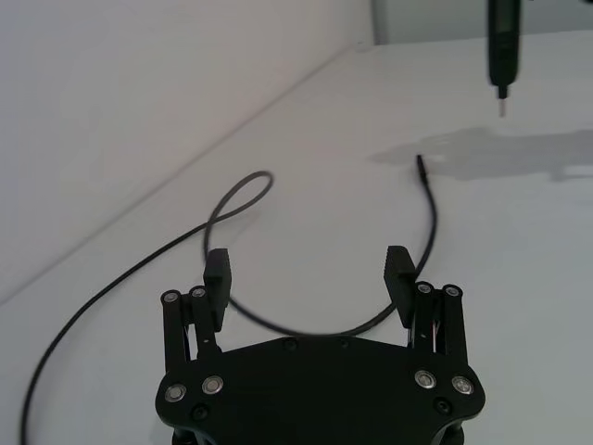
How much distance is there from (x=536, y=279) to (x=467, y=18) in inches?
26.35

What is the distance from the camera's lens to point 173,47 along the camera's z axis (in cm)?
52.7

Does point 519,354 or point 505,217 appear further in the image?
point 505,217

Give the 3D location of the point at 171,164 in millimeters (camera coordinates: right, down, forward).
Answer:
(-194, -93, 571)

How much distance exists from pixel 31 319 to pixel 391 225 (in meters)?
0.387

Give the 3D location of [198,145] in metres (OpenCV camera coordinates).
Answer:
(-0.162, -0.132, 0.609)

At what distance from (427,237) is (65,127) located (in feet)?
1.397

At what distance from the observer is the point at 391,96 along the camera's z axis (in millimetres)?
609

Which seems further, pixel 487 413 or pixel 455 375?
pixel 487 413

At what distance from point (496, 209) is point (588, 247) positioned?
78 millimetres

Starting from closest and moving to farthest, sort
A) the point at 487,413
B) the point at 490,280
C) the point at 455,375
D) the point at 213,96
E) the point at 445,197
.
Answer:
the point at 455,375 < the point at 487,413 < the point at 490,280 < the point at 445,197 < the point at 213,96

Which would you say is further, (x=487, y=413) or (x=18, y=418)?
(x=18, y=418)

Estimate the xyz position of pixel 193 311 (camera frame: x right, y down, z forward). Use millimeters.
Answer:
(-41, 35, 147)

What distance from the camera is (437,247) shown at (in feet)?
1.083

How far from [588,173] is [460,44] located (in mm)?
463

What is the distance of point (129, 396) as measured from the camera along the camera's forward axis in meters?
0.291

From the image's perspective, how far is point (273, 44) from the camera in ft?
2.335

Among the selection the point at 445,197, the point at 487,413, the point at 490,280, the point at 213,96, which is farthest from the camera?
the point at 213,96

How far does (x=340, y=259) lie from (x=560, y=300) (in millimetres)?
177

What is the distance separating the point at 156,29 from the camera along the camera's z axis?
49.6 centimetres

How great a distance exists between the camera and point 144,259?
429mm

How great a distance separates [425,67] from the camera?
0.661 metres

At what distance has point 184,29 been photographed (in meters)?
0.535
